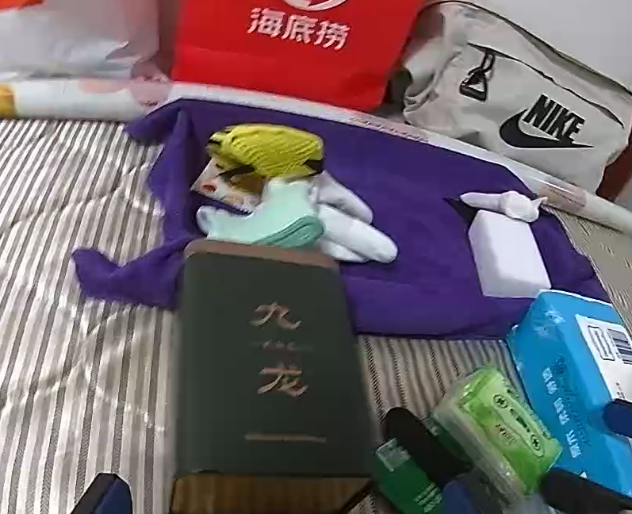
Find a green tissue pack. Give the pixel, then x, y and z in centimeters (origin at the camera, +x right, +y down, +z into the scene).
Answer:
(498,432), at (10.2, 9.2, 24.1)

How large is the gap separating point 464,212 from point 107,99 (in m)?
0.335

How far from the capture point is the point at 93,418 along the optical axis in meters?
0.207

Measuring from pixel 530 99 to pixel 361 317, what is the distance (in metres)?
0.380

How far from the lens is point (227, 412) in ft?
0.543

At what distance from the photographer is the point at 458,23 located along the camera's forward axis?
0.483 meters

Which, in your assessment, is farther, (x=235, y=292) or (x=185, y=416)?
(x=235, y=292)

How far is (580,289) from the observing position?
0.366 meters

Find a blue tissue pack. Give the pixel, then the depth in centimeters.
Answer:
(589,389), 25.2 centimeters

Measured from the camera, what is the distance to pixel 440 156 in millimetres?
463

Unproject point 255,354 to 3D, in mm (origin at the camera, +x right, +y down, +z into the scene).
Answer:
(-24, 38, 187)

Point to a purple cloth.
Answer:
(406, 243)

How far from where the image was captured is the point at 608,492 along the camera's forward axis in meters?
0.151

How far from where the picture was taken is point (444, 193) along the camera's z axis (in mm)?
461

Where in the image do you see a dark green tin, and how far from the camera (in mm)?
[268,389], 177 mm

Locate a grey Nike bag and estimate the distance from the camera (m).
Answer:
(518,111), 0.505 m

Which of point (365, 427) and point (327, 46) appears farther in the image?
point (327, 46)

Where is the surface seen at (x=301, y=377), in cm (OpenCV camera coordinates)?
(-0.5, 4.7, 18.6)

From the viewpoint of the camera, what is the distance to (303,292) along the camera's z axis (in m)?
0.222

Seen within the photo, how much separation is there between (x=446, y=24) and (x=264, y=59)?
0.203m

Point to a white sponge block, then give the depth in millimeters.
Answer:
(506, 250), 363 millimeters

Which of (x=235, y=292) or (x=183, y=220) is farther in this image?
(x=183, y=220)

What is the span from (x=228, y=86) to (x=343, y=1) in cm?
14.4
